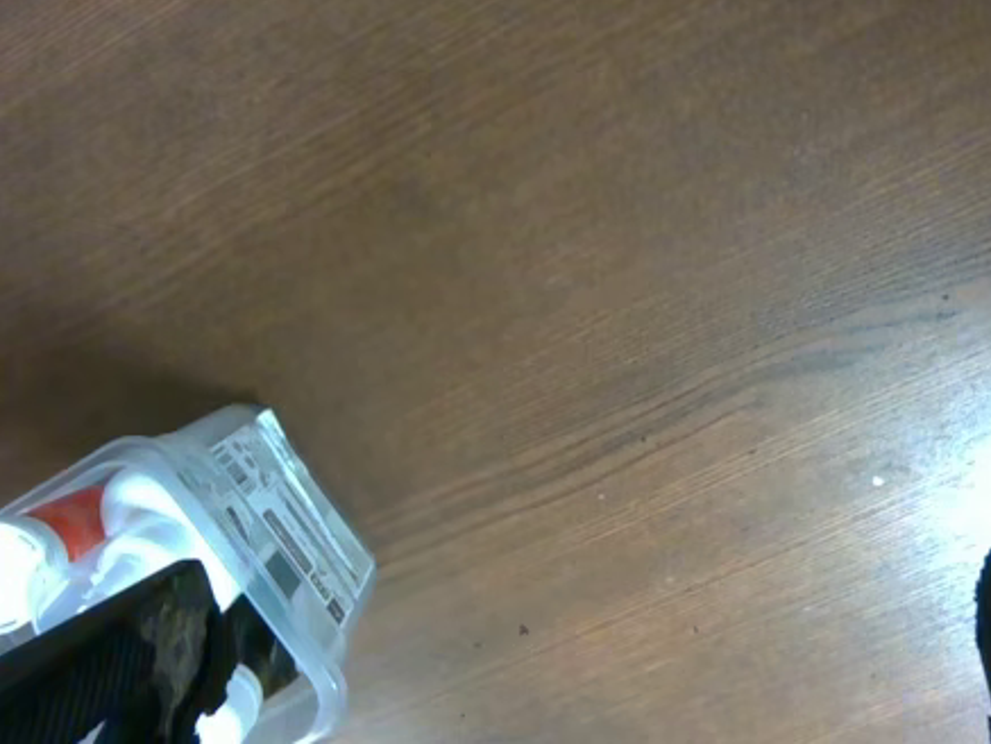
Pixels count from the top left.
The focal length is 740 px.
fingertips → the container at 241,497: 22.4 cm
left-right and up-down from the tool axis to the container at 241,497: left 12.6 cm; down 10.2 cm
